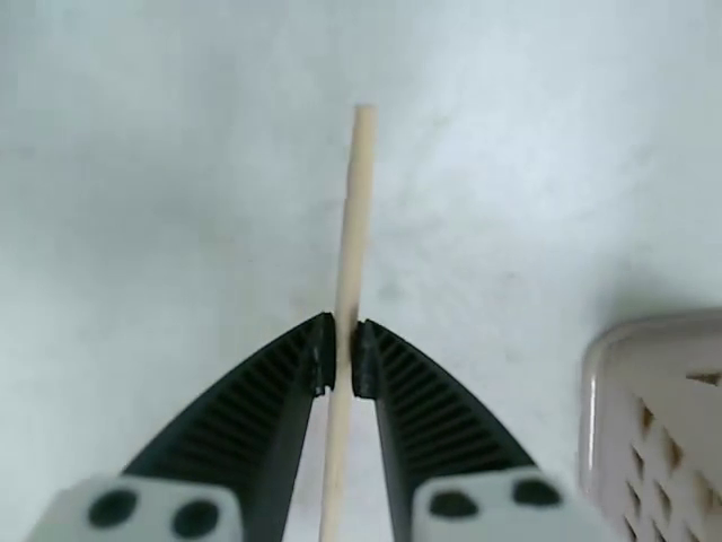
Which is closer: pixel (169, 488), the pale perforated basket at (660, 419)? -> pixel (169, 488)
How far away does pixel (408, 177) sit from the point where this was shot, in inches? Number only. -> 6.2
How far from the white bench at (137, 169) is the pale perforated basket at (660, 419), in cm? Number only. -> 17.0
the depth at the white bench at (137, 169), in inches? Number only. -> 6.0
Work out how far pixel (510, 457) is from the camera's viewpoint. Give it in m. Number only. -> 0.088
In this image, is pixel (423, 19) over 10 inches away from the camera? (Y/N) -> N.
